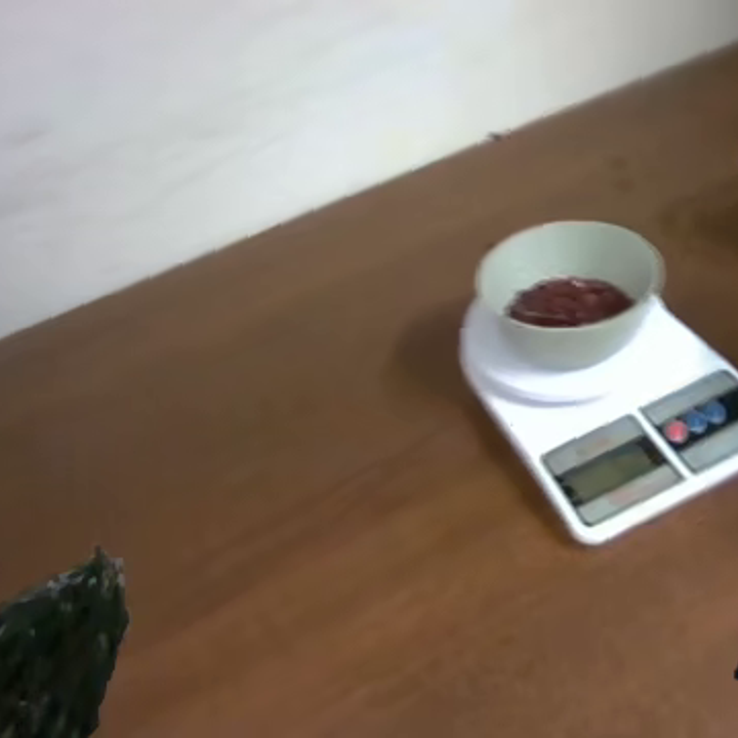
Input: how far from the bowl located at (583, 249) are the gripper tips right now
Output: 42.2 centimetres
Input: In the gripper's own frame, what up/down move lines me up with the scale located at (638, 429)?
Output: down 14.7 centimetres
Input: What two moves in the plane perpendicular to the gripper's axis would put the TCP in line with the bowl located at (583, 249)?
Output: right 10.0 centimetres / down 6.2 centimetres
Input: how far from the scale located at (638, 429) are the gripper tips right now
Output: 34.9 centimetres
